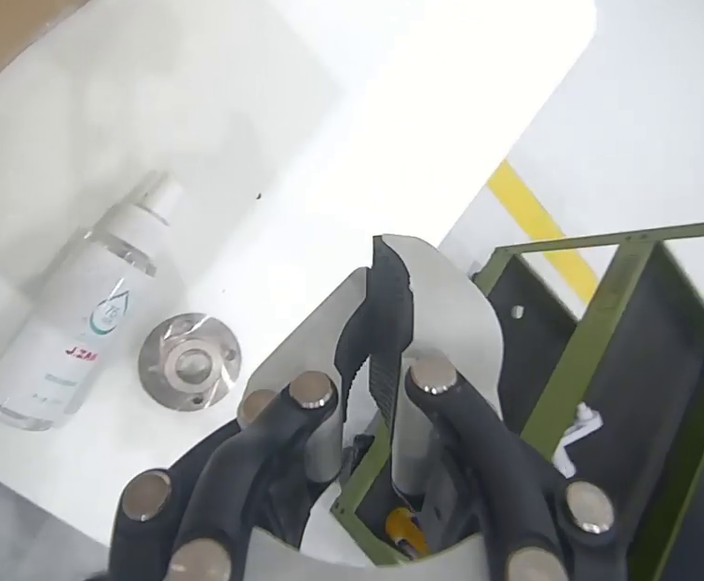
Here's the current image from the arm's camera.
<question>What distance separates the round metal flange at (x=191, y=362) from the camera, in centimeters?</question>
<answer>Approx. 25.7 cm.</answer>
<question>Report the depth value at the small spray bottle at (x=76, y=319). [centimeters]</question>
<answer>Approx. 21.7 cm.</answer>
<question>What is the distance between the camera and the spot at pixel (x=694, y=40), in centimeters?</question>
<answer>Approx. 159.7 cm.</answer>
